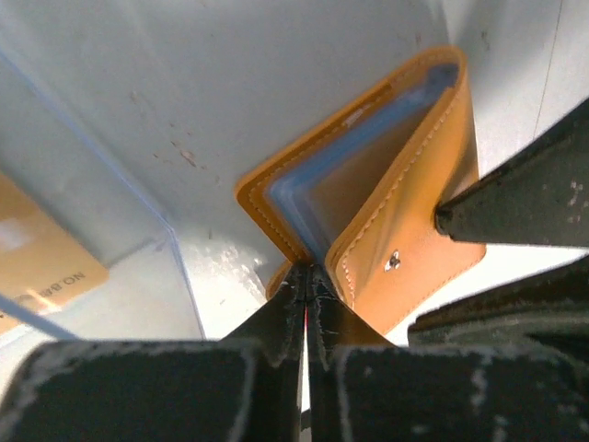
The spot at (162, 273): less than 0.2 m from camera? Yes
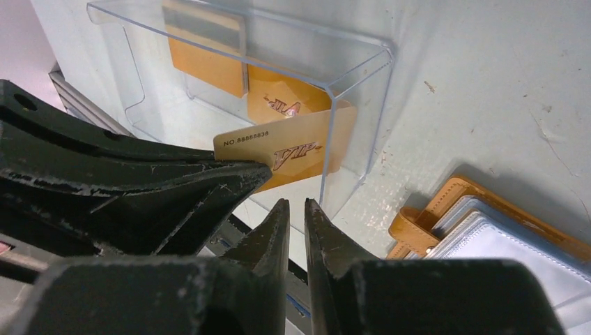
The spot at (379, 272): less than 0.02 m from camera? No
